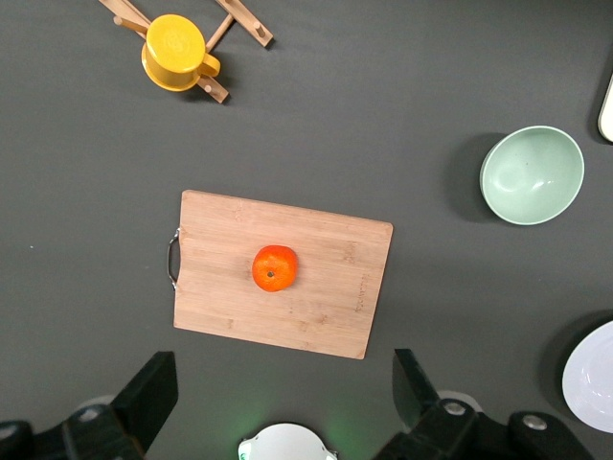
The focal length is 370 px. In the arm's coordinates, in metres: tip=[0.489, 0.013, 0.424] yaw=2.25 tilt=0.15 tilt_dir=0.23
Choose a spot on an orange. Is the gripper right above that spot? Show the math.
Orange: pixel (275, 263)
Spot straight below the gripper: (320, 213)
Error right in the picture: about -0.064 m
Error up in the picture: about -0.063 m
Picture right, in the arm's axes = (cos(yaw), sin(yaw)) = (cos(2.25), sin(2.25)) = (-0.628, 0.778)
Picture up, in the arm's axes = (-sin(yaw), cos(yaw)) = (-0.778, -0.628)
Move = error right * picture right + error up * picture up = -0.064 * (-0.628, 0.778) + (-0.063) * (-0.778, -0.628) = (0.089, -0.010) m
Target = tip + move = (0.489, 0.013) + (0.089, -0.010) = (0.578, 0.003) m
Distance to move = sqrt(0.089^2 + (-0.010)^2) = 0.090 m
Lined up (within 0.02 m)? 0.090 >= 0.02, so no
